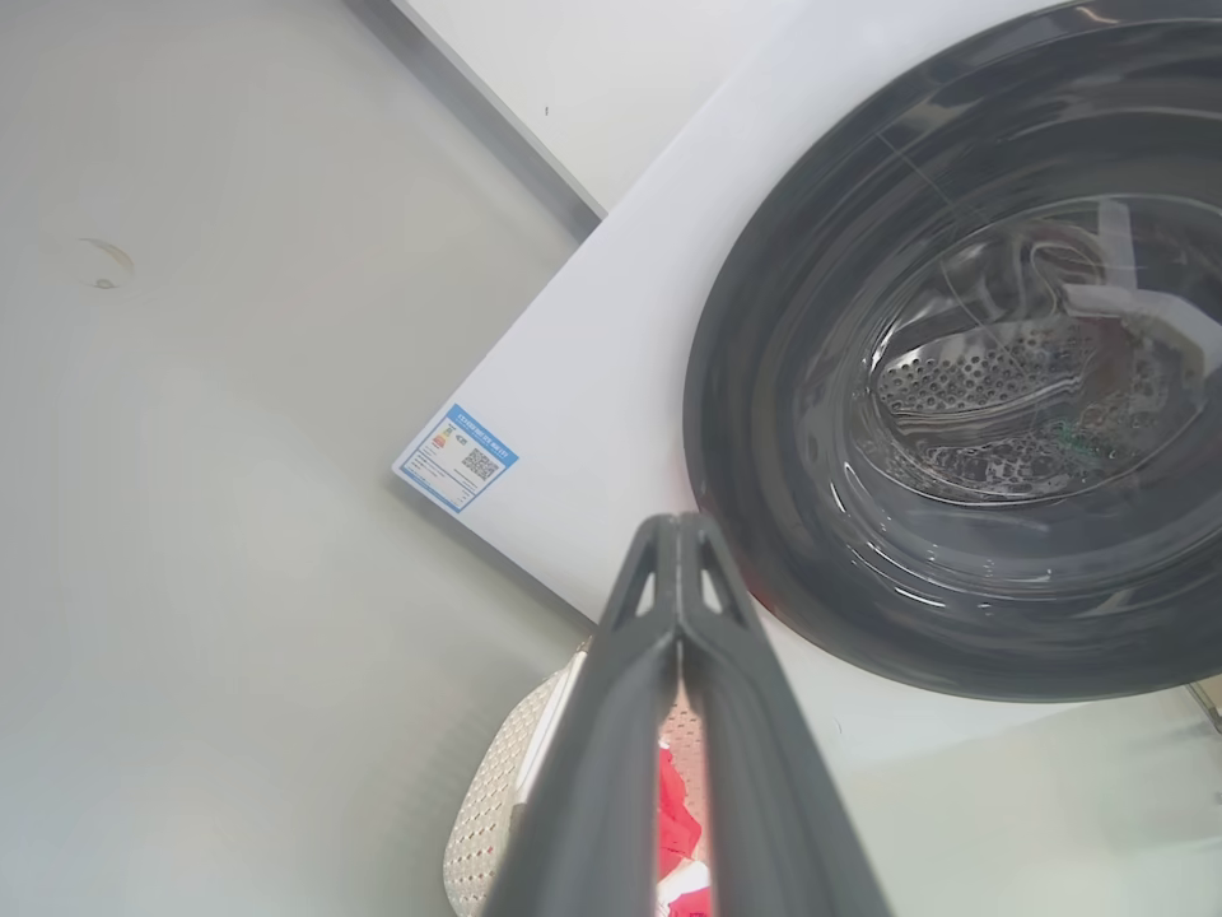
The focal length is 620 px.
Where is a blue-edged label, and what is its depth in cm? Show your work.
Pixel: (461, 460)
Edges: (428, 434), (486, 488)
Apparent span = √((486 − 428)² + (488 − 434)²) = 79 px
Physical span ≈ 6.8 cm
Depth = focal length × physical span ÷ apparent span = 620 × 6.8 ÷ 79 = 53.4 cm
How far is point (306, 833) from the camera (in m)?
0.415
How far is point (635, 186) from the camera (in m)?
0.377
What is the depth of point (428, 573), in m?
0.581
